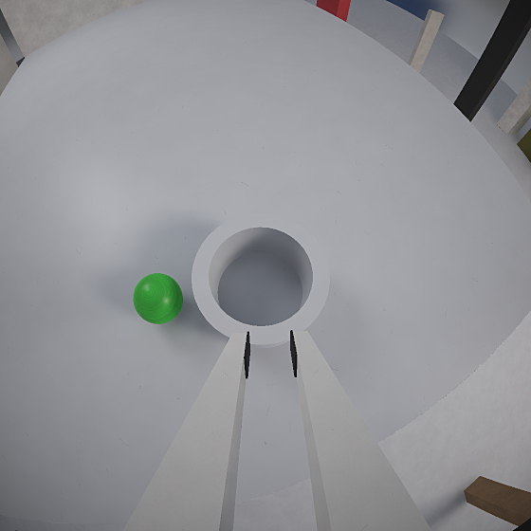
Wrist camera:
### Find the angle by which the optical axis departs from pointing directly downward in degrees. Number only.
21

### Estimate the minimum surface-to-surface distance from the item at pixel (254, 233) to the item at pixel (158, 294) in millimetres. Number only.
15

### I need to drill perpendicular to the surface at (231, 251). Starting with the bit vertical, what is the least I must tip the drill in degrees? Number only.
90

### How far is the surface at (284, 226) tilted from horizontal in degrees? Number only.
1

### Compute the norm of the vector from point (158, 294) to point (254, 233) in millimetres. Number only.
90

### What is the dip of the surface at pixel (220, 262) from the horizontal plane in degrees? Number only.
90

